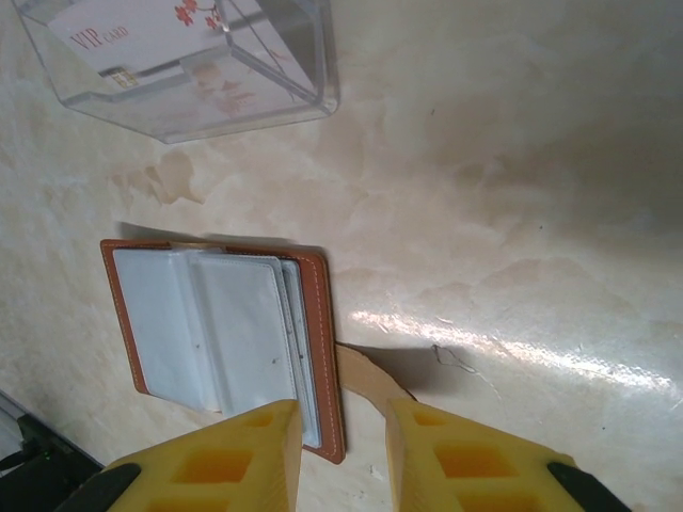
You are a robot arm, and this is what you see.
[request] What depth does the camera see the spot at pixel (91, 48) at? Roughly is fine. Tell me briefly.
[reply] The depth of the spot at pixel (91, 48) is 16 cm.
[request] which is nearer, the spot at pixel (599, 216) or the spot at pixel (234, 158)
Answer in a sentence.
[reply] Comparing how far the spot at pixel (599, 216) and the spot at pixel (234, 158) are from the camera, the nearer is the spot at pixel (599, 216).
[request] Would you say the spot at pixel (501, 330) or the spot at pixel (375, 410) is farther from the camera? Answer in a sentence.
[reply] For the spot at pixel (501, 330) versus the spot at pixel (375, 410), the deeper object is the spot at pixel (375, 410).
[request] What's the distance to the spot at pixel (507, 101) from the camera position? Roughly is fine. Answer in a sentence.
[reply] Relative to the camera, the spot at pixel (507, 101) sits at a depth of 12 cm.
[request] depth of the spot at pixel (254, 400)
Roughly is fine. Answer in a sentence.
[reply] The distance from the camera to the spot at pixel (254, 400) is 21 cm.
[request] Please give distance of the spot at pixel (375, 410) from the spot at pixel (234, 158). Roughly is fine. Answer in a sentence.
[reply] The real-world distance between the spot at pixel (375, 410) and the spot at pixel (234, 158) is approximately 13 cm.
